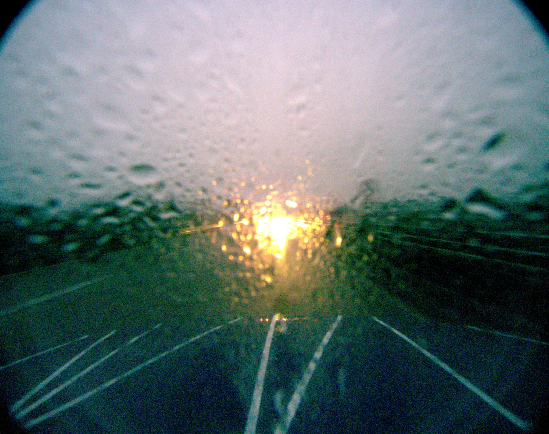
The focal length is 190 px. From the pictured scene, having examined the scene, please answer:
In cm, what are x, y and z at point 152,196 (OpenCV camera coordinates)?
(-1658, -310, 2602)

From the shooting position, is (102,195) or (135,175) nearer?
(102,195)

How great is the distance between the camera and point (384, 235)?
7.73 m

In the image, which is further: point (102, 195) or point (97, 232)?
point (102, 195)

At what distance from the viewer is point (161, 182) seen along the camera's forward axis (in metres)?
24.6

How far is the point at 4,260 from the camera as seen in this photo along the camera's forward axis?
631 cm

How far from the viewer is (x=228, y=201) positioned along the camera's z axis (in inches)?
2672

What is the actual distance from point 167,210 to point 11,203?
32836 millimetres

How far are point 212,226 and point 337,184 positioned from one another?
69.0 feet

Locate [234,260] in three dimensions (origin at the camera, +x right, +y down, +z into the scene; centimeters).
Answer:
(-158, 161, 742)

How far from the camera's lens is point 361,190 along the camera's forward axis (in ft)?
25.6

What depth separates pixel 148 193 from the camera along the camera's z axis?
2408cm

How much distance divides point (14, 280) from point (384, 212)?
41.0ft

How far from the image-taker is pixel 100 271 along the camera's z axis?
6.46m

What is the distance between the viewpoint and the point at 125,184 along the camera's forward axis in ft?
75.2

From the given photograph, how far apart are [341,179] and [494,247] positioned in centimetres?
503

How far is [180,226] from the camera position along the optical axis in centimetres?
2099

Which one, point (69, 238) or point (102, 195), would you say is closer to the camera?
point (69, 238)

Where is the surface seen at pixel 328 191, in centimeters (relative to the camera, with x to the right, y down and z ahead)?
(232, -123, 842)

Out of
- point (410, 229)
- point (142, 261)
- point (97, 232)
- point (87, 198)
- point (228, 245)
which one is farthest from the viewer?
point (87, 198)

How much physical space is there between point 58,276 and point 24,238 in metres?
8.53

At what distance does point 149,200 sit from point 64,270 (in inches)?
776

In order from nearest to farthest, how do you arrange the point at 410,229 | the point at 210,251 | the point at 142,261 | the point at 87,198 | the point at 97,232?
the point at 410,229 → the point at 142,261 → the point at 210,251 → the point at 97,232 → the point at 87,198
